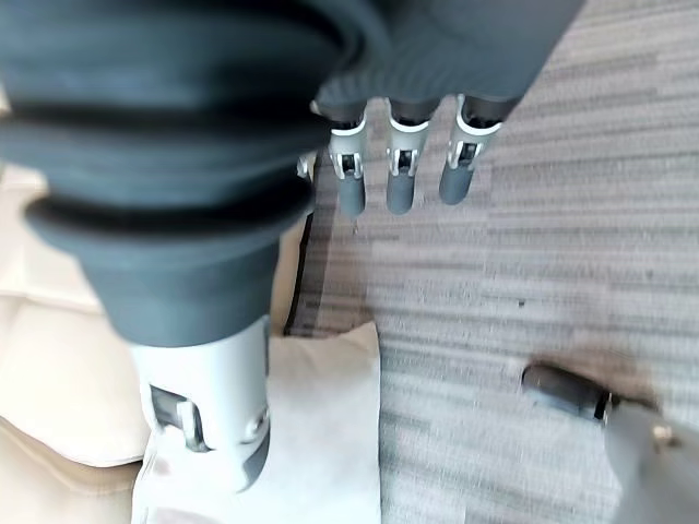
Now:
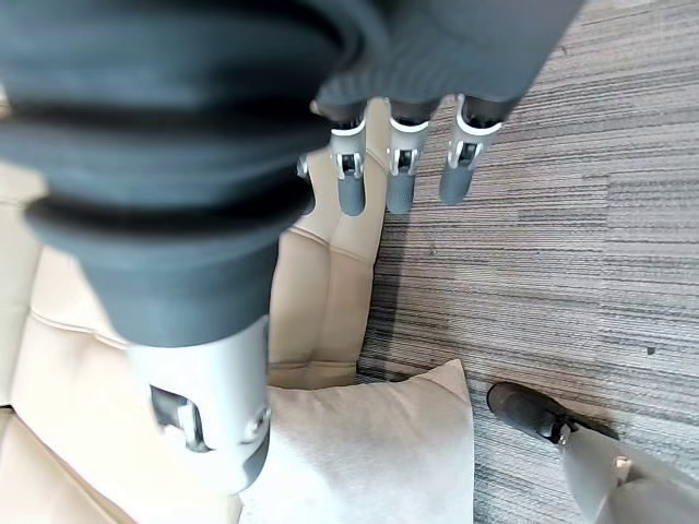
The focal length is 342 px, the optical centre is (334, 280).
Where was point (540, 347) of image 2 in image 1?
[437, 307]
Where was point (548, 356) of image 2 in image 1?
[444, 314]
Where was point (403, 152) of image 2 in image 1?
on the gripper
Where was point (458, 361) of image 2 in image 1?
[372, 324]
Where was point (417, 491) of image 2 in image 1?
[314, 418]
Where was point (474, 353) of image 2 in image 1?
[386, 315]
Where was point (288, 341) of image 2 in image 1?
hidden
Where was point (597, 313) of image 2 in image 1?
[481, 276]
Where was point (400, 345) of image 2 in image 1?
[327, 313]
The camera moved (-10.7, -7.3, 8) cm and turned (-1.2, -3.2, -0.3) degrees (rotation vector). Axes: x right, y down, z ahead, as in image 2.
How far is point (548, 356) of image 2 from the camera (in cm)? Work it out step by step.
Same point in image 1: (444, 314)
Lens distortion: small
Corrected for the turn = (444, 314) rotated by (1.2, 3.2, 0.3) degrees = (465, 308)
Disparity in x = 465 - 548 = -83 px
Pixels from centre = 465 - 334 = 131 px
Depth = (focal length * move right - pixels from centre * move ahead) / disparity = (342 * (-10.7) - 131 * 8) / (-83) = (-3659.4 - 1048) / (-83) = -4707.4 / (-83) = 56.7 cm
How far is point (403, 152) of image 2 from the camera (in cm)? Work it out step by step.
Same point in image 1: it moves with the camera, so can't triangulate
Depth: about 15.3 cm
